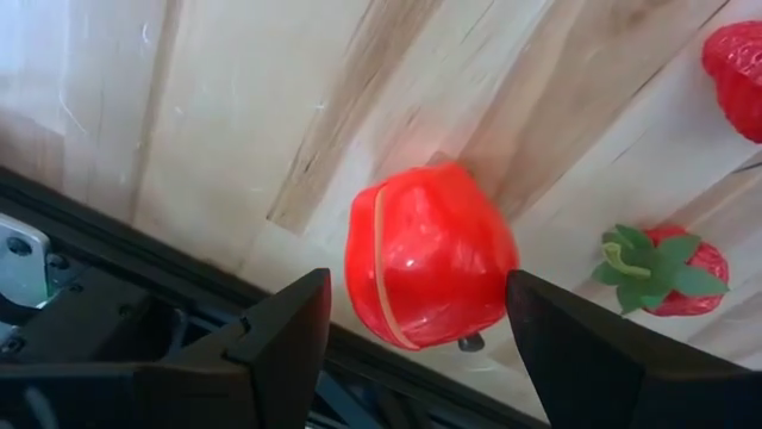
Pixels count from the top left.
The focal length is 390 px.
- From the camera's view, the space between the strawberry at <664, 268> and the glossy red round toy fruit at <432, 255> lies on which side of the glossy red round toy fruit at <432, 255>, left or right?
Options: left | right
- right
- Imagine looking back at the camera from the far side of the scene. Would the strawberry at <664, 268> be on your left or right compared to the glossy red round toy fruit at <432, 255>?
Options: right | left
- left
